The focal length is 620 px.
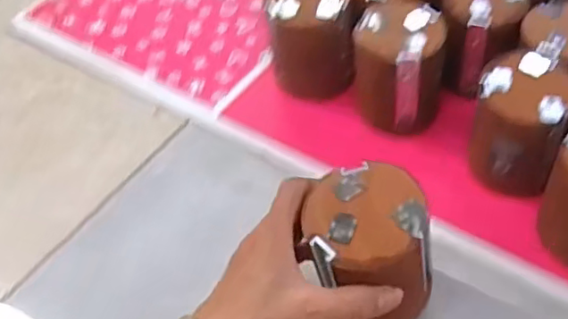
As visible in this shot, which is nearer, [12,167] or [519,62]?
[519,62]

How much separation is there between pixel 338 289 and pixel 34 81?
17.47 inches

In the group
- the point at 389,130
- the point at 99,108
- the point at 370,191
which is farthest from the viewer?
the point at 99,108

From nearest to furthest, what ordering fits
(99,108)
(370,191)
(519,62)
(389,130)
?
(370,191) → (519,62) → (389,130) → (99,108)

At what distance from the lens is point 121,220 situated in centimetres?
57.1

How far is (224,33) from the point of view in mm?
699

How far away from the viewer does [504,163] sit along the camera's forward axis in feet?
1.59

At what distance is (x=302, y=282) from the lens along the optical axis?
374 millimetres

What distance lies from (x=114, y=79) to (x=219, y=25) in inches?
4.98

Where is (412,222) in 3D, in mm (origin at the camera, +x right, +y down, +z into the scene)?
(79, 39, 373)

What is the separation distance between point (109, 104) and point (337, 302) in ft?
1.21

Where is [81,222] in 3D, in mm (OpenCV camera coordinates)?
(-168, 52, 573)

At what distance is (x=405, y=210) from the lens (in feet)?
1.24

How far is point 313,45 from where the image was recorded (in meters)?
0.56

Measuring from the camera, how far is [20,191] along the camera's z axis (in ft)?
1.98

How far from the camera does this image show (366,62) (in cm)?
52.1

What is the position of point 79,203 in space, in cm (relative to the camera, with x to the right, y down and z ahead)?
(-17.3, 3.6, 58.3)

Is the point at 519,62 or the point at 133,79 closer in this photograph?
the point at 519,62

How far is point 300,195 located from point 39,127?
0.34 m

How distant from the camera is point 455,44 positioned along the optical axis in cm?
54.2

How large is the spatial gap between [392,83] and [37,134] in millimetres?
344

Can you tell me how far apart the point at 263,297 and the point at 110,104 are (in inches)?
13.64

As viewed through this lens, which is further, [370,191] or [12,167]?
[12,167]
